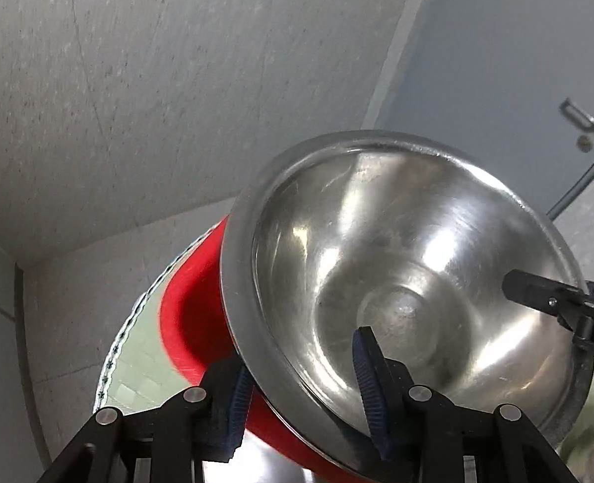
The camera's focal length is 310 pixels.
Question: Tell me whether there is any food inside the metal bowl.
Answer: No, it's empty.

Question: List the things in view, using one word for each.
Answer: bowl, gripper, mat, floor, wall

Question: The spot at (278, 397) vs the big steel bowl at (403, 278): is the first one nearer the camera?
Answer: Yes

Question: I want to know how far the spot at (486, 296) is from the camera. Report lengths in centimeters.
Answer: Looks like 18.5 cm.

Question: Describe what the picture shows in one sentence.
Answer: A shiny metal bowl is tilted between black gripper parts, with a red object and a pale green woven surface behind it.

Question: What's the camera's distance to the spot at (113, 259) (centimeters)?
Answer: Roughly 106.2 cm from the viewpoint.

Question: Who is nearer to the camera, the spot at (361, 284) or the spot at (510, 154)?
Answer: The spot at (361, 284) sits closer.

